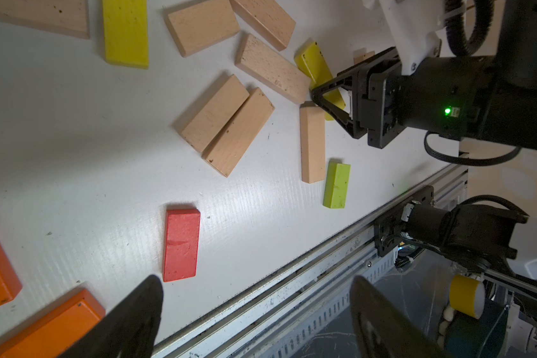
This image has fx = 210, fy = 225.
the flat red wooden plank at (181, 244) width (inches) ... 1
